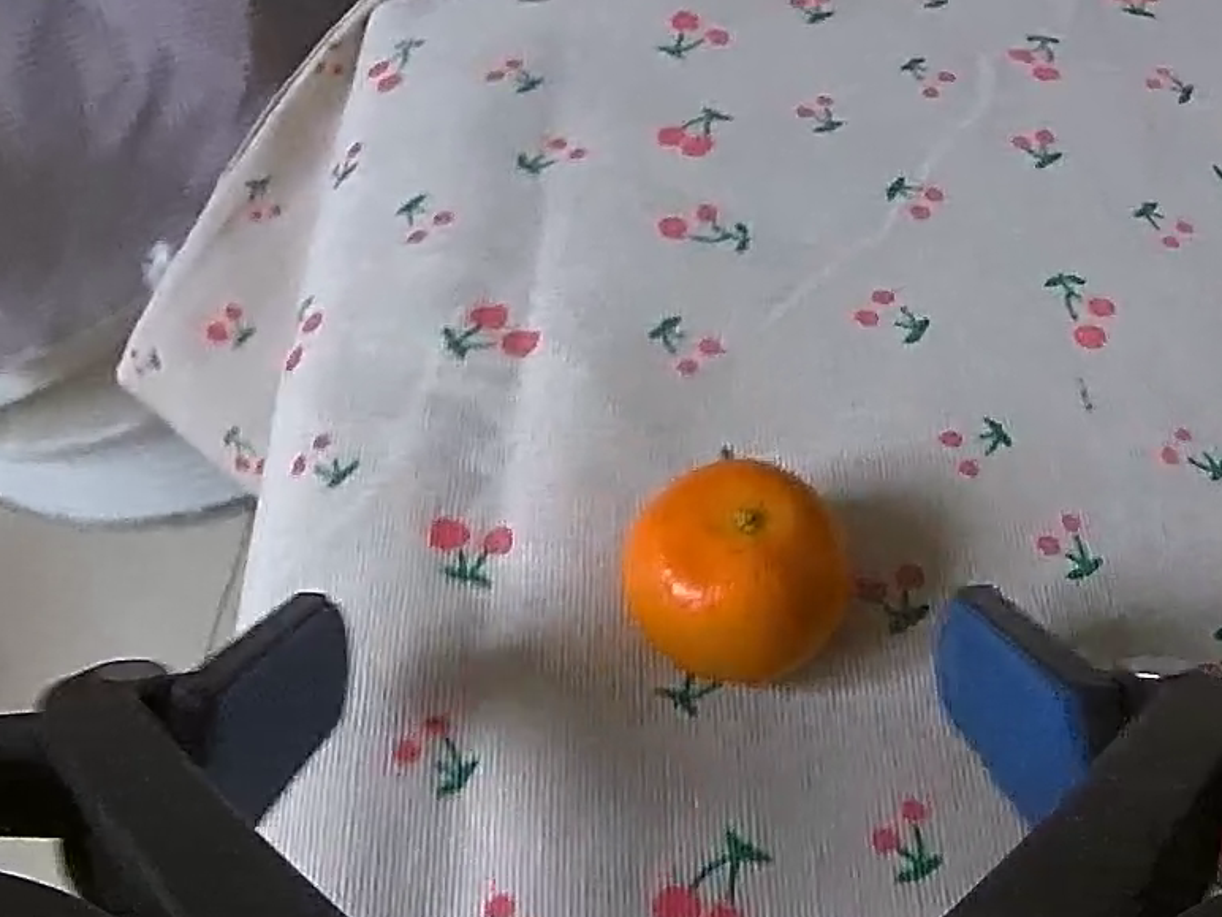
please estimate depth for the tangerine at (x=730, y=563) 16.1 centimeters.
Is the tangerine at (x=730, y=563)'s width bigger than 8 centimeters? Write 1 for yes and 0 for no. 0
